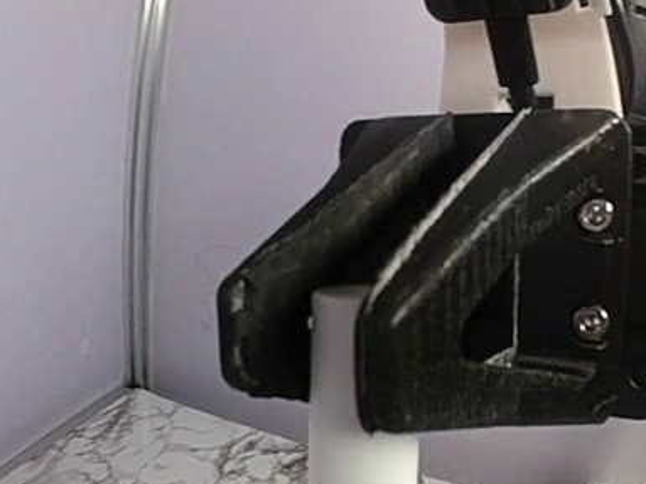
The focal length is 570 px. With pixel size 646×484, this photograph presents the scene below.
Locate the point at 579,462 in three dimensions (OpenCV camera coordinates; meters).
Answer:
(0.357, 0.311, 0.702)

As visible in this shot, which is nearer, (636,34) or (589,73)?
(589,73)

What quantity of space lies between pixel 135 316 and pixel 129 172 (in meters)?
0.227

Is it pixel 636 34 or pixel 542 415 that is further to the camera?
pixel 636 34

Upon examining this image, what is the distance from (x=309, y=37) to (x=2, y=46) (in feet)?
1.241

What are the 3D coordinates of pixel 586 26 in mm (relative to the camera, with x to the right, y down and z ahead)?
(69, -58, 132)

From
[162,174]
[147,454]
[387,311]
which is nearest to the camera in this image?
[387,311]

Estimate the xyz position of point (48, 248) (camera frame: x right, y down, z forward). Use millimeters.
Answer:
(-359, 8, 687)

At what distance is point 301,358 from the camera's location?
0.082 meters

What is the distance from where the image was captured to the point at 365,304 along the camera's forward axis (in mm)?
68

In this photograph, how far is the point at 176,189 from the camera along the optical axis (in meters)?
0.816

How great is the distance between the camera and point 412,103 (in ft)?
2.209

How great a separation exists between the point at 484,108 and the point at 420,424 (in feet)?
0.317

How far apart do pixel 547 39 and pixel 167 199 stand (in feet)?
2.452

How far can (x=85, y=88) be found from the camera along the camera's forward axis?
692 millimetres

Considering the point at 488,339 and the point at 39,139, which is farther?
the point at 39,139

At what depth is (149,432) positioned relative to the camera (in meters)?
0.746

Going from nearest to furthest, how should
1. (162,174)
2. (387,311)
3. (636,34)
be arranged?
(387,311) < (636,34) < (162,174)

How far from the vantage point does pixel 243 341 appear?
0.075m

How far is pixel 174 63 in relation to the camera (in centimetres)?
77.7

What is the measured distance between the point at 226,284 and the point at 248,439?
740mm

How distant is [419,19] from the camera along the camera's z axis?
0.648 m
